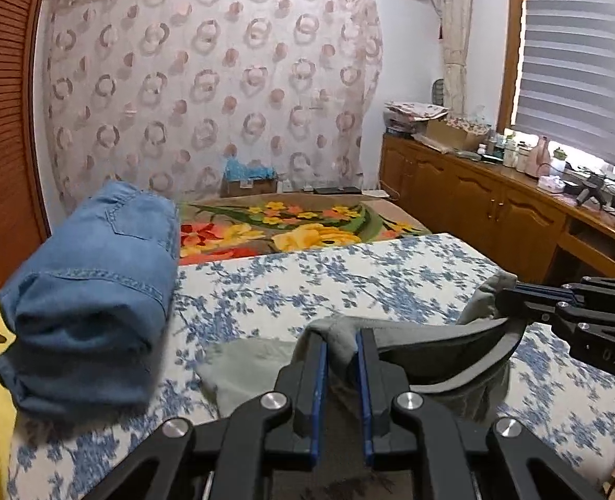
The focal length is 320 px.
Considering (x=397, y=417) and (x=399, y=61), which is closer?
(x=397, y=417)

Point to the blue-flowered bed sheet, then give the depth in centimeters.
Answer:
(325,275), 43.4 centimeters

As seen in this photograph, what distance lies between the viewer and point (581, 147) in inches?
47.49

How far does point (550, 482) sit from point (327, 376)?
7.9 cm

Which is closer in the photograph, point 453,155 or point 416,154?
point 453,155

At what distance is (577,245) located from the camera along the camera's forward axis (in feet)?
3.201

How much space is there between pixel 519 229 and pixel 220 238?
130.8 cm

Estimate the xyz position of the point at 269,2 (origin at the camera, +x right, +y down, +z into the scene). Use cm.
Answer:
(-28.7, -155.0, 158.0)

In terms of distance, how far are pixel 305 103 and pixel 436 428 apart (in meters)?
2.159

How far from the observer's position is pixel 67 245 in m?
0.254

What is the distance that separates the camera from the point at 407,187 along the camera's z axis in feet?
6.875

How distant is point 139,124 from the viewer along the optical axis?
1687 millimetres

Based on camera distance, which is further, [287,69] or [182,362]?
[287,69]

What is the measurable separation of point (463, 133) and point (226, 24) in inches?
62.39

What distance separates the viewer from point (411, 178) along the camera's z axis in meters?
2.042

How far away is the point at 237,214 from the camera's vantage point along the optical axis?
131.9cm

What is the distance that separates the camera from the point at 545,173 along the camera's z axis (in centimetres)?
125.0

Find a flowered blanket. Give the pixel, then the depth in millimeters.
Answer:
(294, 223), 1266 millimeters

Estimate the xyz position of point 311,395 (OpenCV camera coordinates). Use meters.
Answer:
(0.000, 0.041, 0.084)
